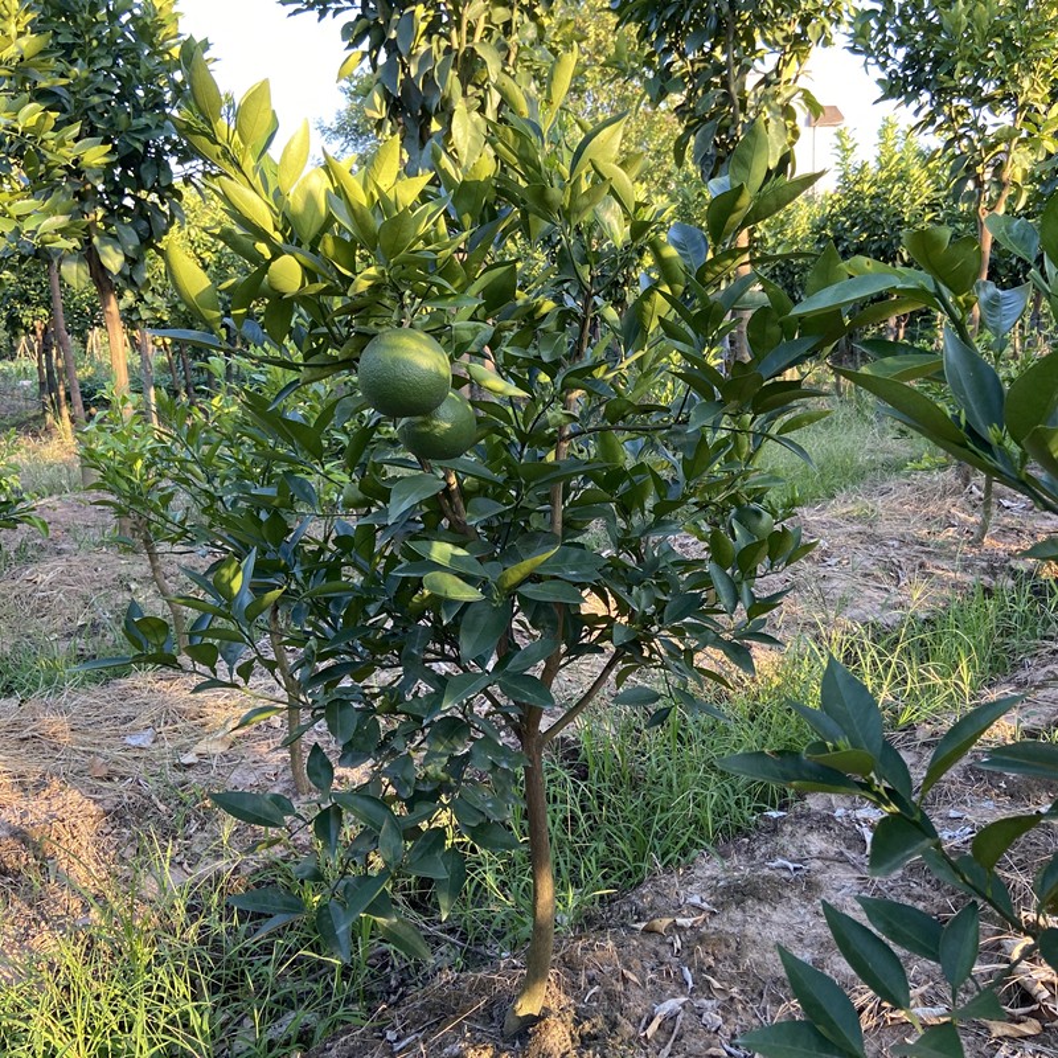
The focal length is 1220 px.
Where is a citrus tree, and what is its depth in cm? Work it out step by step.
Location: (478, 479)
Edge pixels: (418, 948), (564, 62)
Size in the image = sqrt((564 - 418)^2 + (948 - 62)^2) = 898 px
Actual size ≈ 75.8 cm
Distance from the camera = focal length * actual size / size in the image = 1220 * 75.8 / 898 = 103.0 cm
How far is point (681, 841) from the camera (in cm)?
164.9
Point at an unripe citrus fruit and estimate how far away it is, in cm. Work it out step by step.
Location: (404, 373)
Edge pixels: (360, 361), (451, 384)
Size in the image = sqrt((451 - 360)^2 + (384 - 361)^2) = 94 px
Actual size ≈ 6.3 cm
Distance from the camera = focal length * actual size / size in the image = 1220 * 6.3 / 94 = 81.8 cm
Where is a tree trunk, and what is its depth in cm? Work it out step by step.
Location: (541, 884)
Edge pixels: (530, 1024), (538, 709)
Size in the image = sqrt((538 - 530)^2 + (1024 - 709)^2) = 315 px
Actual size ≈ 31.4 cm
Distance from the camera = focal length * actual size / size in the image = 1220 * 31.4 / 315 = 121.6 cm
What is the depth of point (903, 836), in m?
0.742
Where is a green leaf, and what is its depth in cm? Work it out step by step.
Location: (788, 771)
Edge pixels: (720, 758), (862, 791)
Size in the image = sqrt((862 - 720)^2 + (791 - 758)^2) = 146 px
Actual size ≈ 9.2 cm
Distance from the camera = focal length * actual size / size in the image = 1220 * 9.2 / 146 = 76.9 cm
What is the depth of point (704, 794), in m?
1.739
